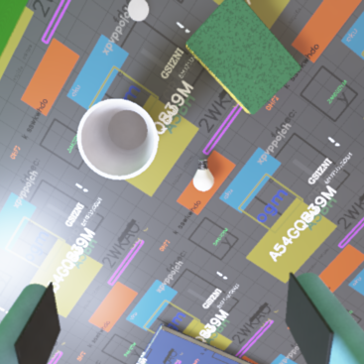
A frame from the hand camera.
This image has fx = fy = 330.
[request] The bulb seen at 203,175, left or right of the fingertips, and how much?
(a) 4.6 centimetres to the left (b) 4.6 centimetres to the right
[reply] (b) 4.6 centimetres to the right
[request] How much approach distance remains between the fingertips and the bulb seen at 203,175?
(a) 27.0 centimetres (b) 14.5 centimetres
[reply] (a) 27.0 centimetres
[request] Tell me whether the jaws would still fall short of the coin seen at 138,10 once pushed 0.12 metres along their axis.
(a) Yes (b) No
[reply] (a) Yes
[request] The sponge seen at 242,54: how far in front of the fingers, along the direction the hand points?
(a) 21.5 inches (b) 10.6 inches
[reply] (b) 10.6 inches
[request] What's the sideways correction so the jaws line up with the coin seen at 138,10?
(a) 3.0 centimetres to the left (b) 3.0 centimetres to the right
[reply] (a) 3.0 centimetres to the left
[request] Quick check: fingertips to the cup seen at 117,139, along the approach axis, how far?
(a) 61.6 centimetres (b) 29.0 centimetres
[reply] (b) 29.0 centimetres
